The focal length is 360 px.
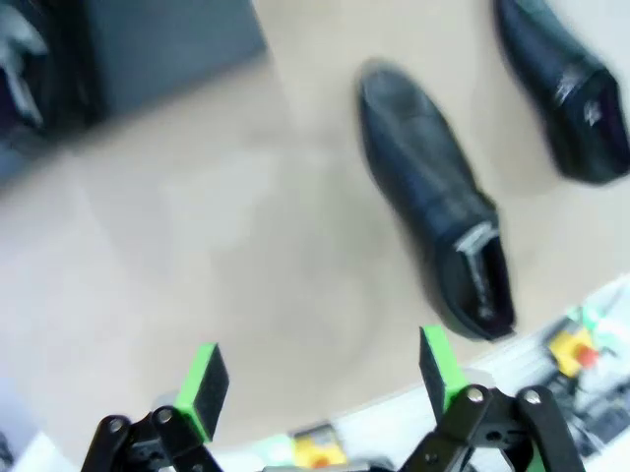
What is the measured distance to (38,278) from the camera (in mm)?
315

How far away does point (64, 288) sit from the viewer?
0.32 m

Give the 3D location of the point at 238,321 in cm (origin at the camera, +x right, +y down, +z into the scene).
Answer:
(-7.9, 7.9, 34.6)

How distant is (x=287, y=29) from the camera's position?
299mm

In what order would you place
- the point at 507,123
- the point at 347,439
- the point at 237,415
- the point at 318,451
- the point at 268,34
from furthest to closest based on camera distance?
the point at 347,439 > the point at 318,451 > the point at 237,415 > the point at 507,123 > the point at 268,34

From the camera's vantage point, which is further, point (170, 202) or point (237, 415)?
point (237, 415)

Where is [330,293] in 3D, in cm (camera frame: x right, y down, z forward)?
(1.2, 5.1, 35.0)

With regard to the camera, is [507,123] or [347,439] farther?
[347,439]

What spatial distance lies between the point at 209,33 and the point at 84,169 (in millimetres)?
188

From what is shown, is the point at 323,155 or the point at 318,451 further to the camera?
the point at 318,451

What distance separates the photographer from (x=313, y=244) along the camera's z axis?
339mm

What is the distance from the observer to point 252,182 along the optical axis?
32.3 centimetres

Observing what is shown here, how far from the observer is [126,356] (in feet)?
1.12

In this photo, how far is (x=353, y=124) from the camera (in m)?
0.32

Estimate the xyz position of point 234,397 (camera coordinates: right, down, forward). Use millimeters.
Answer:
(-92, 172, 363)

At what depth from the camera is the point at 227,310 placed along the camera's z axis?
0.34m

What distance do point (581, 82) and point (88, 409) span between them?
2.160 feet

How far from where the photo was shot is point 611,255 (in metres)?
0.38

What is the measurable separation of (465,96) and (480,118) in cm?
2.8

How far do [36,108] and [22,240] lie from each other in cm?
22.7

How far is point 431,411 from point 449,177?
0.46m

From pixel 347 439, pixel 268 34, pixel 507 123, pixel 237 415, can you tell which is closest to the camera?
pixel 268 34

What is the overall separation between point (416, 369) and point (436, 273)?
0.526 feet
